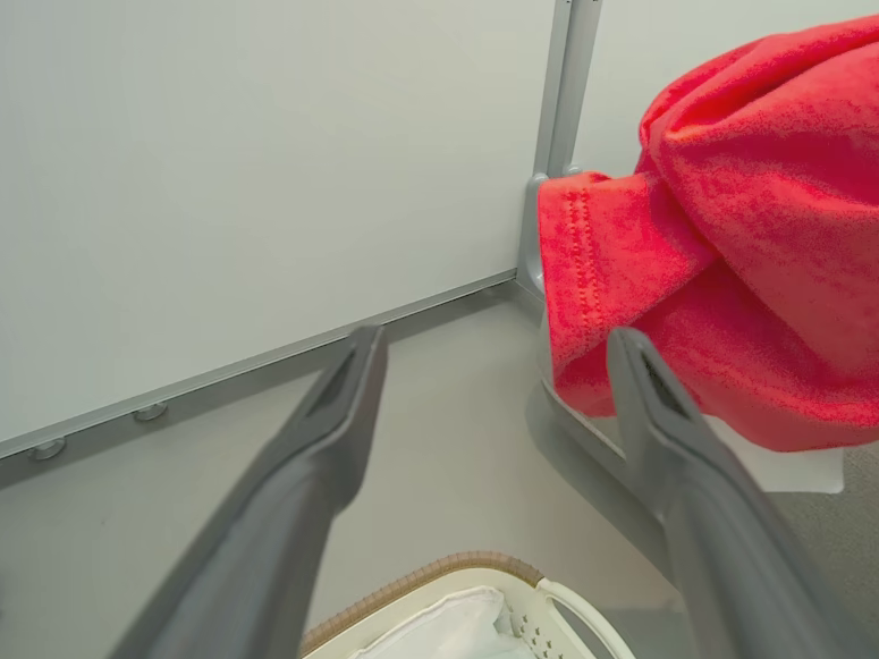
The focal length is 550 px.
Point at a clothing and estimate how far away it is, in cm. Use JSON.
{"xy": [831, 230], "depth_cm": 15.4}
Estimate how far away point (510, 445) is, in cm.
71.2
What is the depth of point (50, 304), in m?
0.512
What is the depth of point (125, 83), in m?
0.459
